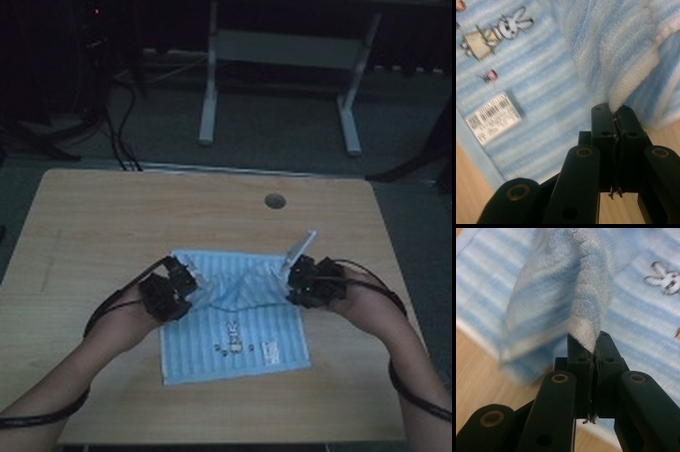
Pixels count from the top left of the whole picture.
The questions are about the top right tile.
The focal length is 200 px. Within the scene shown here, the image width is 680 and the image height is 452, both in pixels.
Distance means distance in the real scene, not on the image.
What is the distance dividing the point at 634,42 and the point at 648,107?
0.252 ft

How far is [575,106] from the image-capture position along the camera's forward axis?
17.2 centimetres

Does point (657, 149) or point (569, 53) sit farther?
point (569, 53)

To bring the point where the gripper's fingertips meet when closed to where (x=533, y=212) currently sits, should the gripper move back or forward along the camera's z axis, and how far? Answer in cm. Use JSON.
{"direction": "back", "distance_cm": 5.6}

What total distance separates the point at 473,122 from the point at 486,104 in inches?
0.71

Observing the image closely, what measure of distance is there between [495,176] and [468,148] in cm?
3.1

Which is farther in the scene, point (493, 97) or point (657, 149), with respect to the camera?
point (493, 97)

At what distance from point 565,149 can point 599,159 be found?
105 millimetres

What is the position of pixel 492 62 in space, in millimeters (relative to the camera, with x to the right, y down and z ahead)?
(-60, -40, 170)

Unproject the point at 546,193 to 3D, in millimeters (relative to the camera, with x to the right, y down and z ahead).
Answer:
(-7, 26, 65)

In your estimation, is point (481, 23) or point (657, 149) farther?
point (481, 23)

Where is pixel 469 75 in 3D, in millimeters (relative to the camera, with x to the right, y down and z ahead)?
(-77, -29, 170)

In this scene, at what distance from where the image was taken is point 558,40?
170mm

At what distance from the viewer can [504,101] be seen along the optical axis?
170 millimetres

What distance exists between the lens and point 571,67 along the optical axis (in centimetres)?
17.1

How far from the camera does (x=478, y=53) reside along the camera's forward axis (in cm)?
17.0

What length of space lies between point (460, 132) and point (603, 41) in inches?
5.20

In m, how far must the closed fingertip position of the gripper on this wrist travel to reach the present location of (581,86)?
0.069

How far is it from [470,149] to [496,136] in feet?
0.075

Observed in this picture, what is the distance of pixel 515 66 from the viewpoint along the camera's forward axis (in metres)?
0.170

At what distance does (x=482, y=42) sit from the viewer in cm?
17.0

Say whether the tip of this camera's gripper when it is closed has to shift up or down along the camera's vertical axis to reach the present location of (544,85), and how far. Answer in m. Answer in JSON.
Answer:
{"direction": "up", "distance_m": 0.030}

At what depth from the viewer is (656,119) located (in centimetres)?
17.1

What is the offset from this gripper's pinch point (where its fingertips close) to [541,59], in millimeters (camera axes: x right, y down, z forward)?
(-42, -52, 59)

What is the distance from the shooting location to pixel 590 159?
0.069 metres
